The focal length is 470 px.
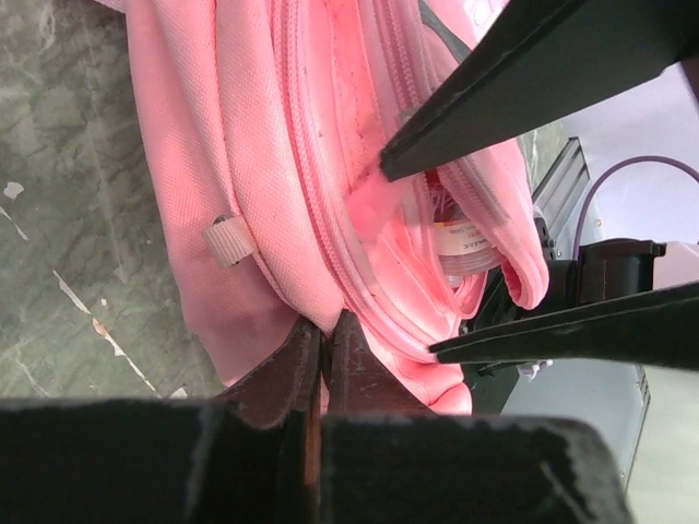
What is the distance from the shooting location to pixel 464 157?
0.140 meters

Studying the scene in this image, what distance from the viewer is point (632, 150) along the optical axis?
0.629 meters

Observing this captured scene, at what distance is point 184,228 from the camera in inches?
5.27

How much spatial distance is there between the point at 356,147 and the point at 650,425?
105.7 cm

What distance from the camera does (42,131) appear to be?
0.208 metres

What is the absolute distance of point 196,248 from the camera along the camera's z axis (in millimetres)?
133

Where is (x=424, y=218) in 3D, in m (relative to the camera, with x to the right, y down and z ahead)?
(0.025, -0.014, 0.155)

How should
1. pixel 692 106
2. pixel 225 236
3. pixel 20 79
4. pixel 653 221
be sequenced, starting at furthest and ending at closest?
1. pixel 653 221
2. pixel 692 106
3. pixel 20 79
4. pixel 225 236

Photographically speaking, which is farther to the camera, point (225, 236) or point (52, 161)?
point (52, 161)

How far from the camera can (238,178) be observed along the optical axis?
118mm

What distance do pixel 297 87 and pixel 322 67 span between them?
1.6cm

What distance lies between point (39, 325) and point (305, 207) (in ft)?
0.510

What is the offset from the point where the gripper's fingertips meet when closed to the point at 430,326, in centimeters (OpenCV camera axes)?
(3.3, 0.5, 1.7)

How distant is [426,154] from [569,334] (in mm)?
57

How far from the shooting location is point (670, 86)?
555mm

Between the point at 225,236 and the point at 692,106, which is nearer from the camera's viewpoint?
the point at 225,236

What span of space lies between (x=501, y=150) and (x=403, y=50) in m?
0.047

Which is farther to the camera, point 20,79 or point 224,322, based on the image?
point 20,79

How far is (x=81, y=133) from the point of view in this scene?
219 millimetres

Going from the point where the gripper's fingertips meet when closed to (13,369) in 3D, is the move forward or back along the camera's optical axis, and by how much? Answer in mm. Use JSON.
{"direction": "forward", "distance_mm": 49}

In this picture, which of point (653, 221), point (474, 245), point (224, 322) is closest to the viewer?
point (224, 322)

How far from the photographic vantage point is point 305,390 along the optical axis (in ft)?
0.278

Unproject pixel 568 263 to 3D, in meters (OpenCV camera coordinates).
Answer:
(0.212, 0.002, 0.453)

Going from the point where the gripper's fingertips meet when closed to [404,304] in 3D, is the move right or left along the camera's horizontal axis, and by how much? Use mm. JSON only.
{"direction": "right", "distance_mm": 22}

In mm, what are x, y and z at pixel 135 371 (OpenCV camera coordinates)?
(-106, 54, 233)

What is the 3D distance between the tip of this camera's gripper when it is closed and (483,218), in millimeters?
58

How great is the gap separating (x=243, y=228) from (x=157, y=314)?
14.7 cm
